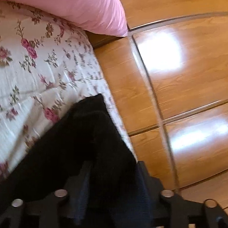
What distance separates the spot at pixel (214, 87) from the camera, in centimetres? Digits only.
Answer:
53.1
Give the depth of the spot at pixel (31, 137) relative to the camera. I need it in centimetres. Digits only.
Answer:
11.2
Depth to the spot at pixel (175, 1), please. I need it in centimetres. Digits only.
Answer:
45.9
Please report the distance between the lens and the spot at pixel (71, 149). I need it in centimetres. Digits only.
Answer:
14.9
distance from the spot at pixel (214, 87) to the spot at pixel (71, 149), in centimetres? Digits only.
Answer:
62.9
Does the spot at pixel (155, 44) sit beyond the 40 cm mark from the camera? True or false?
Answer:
true
